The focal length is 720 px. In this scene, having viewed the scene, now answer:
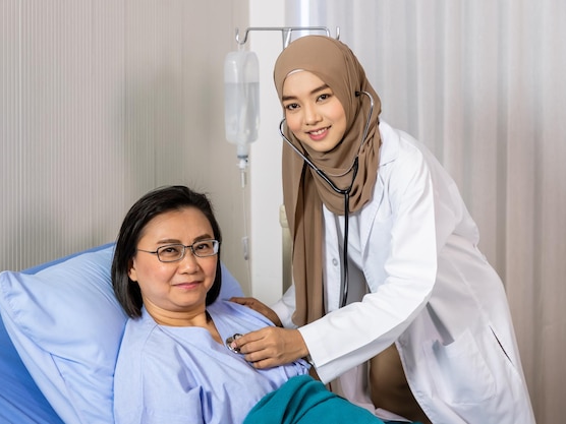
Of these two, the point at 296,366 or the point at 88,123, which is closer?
the point at 296,366

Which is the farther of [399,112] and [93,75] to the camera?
[399,112]

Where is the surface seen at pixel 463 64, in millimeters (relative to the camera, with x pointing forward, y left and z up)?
(2836, -711, 581)

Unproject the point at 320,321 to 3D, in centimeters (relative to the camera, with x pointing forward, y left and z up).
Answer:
(159, -8, -24)

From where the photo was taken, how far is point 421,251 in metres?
1.60

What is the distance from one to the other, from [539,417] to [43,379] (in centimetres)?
220

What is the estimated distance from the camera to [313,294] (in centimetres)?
189

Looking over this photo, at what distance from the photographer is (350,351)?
5.18 ft

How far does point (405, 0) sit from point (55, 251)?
1.77 m

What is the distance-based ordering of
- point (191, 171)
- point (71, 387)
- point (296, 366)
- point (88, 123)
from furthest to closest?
1. point (191, 171)
2. point (88, 123)
3. point (296, 366)
4. point (71, 387)

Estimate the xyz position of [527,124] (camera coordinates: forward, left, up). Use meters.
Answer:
(2.78, -0.94, 0.34)

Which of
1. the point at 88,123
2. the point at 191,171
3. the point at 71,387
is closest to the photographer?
the point at 71,387

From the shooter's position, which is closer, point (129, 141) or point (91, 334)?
point (91, 334)

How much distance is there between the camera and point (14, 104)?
5.29 feet

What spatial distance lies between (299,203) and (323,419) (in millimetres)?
782

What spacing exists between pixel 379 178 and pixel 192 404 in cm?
74

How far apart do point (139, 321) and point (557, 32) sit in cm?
202

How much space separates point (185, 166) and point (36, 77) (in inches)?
35.3

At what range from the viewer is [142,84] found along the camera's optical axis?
220 centimetres

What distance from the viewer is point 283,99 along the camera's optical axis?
1.72 m

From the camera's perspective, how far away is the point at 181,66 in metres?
2.49

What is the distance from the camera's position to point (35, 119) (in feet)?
5.52

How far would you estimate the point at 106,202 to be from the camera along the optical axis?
203 centimetres
